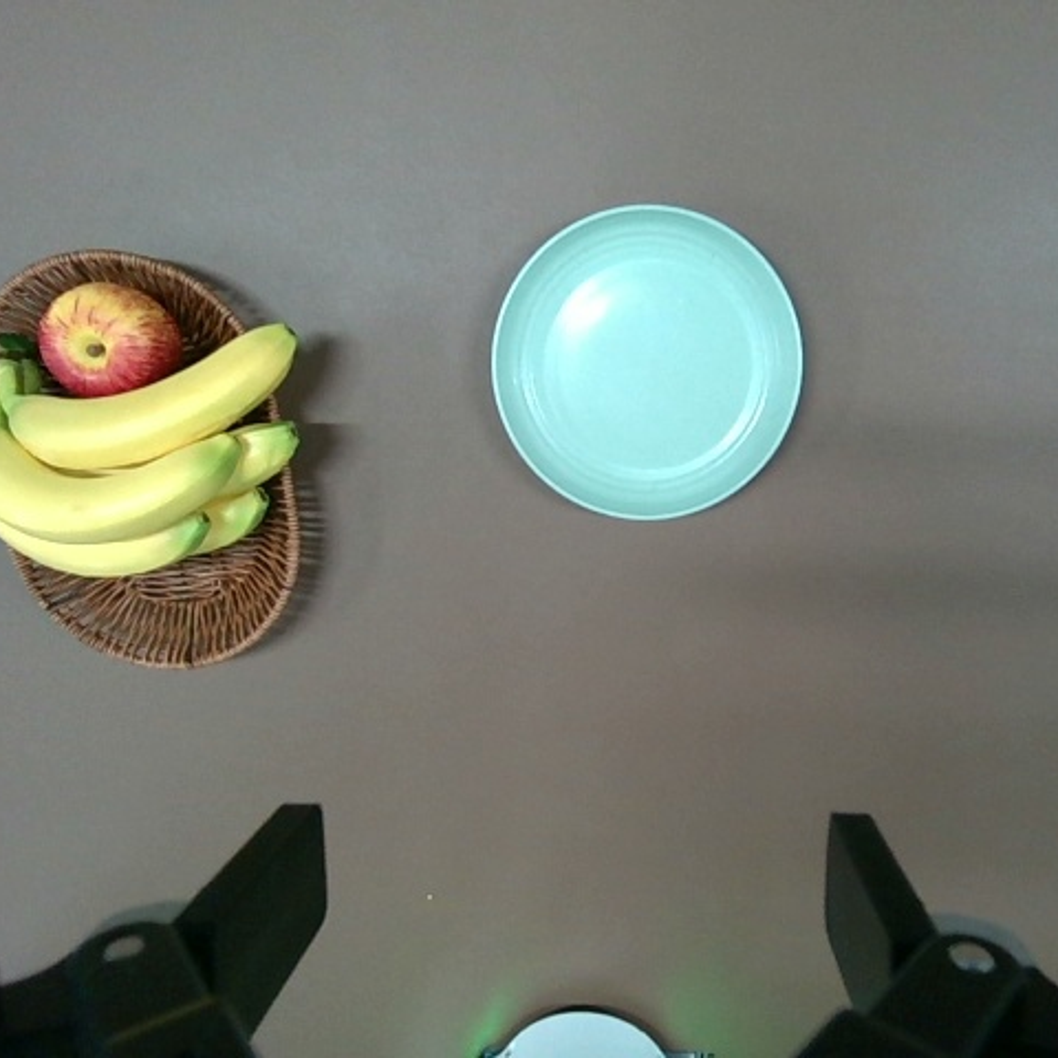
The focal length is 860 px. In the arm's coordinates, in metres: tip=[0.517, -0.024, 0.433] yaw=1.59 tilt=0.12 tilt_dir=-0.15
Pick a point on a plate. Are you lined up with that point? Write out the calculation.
Plate: at (646, 347)
Where the gripper would land: (627, 503)
Gap right in the picture ≈ 0.014 m
Gap up in the picture ≈ 0.103 m
Picture right, in the arm's axes = (cos(yaw), sin(yaw)) = (cos(1.59), sin(1.59)) = (-0.019, 1.000)
Picture up, in the arm's axes = (-sin(yaw), cos(yaw)) = (-1.000, -0.019)
Move = gap right × picture right + gap up × picture up = 0.014 × (-0.019, 1.000) + 0.103 × (-1.000, -0.019) = (-0.103, 0.012) m
Target = tip + move = (0.517, -0.024) + (-0.103, 0.012) = (0.414, -0.012) m
Length of the move = √((-0.103)² + 0.012²) = 0.104 m
Lined up (within 0.02 m)? 0.104 ≥ 0.02, so no
